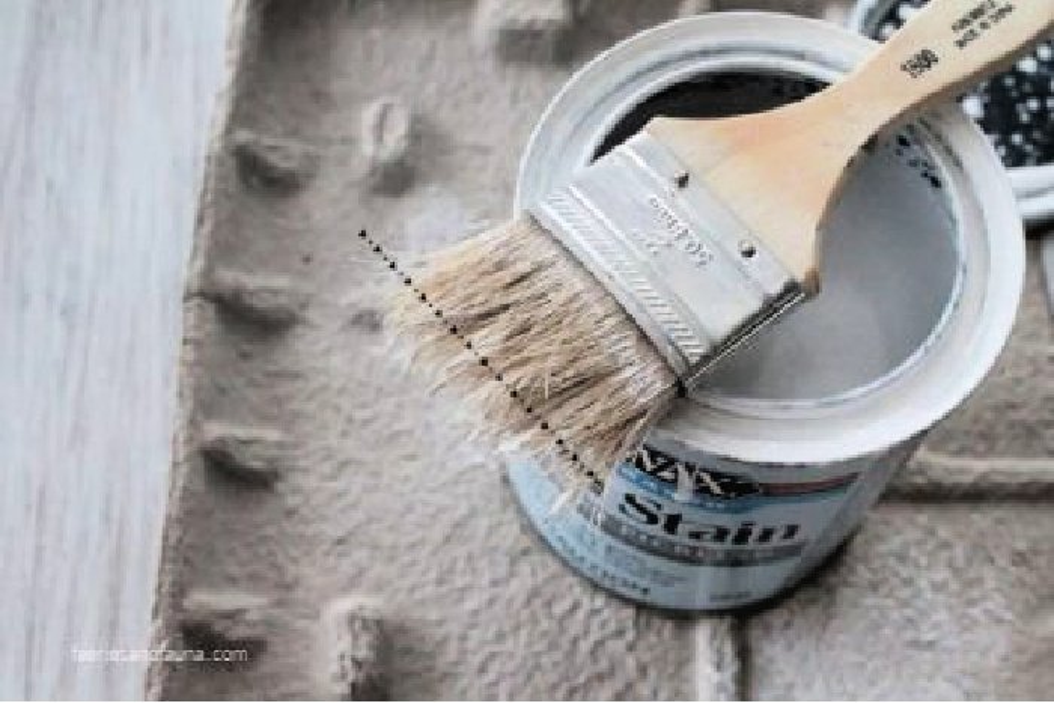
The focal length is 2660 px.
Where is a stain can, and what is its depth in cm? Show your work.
Location: (816, 360)
Endpoints: (721, 608), (857, 35)
Apparent span = sqrt((857 - 721)^2 + (608 - 35)^2) = 589 px
True span ≈ 13.7 cm
Distance = focal length * true span / apparent span = 2660 * 13.7 / 589 = 61.9 cm
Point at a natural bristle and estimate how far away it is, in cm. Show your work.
Location: (538, 346)
Endpoints: (429, 259), (640, 434)
Apparent span = sqrt((640 - 429)^2 + (434 - 259)^2) = 274 px
True span ≈ 6.0 cm
Distance = focal length * true span / apparent span = 2660 * 6.0 / 274 = 58.2 cm
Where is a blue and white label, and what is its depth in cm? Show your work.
Location: (687, 529)
Endpoints: (533, 523), (840, 520)
Apparent span = sqrt((840 - 533)^2 + (523 - 520)^2) = 307 px
True span ≈ 7.5 cm
Distance = focal length * true span / apparent span = 2660 * 7.5 / 307 = 65.0 cm
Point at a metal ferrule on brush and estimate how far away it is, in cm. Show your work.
Location: (669, 253)
Endpoints: (581, 172), (753, 331)
Apparent span = sqrt((753 - 581)^2 + (331 - 172)^2) = 234 px
True span ≈ 5.1 cm
Distance = focal length * true span / apparent span = 2660 * 5.1 / 234 = 58.0 cm
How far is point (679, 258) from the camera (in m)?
0.57
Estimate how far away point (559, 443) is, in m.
0.58
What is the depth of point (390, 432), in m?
0.71
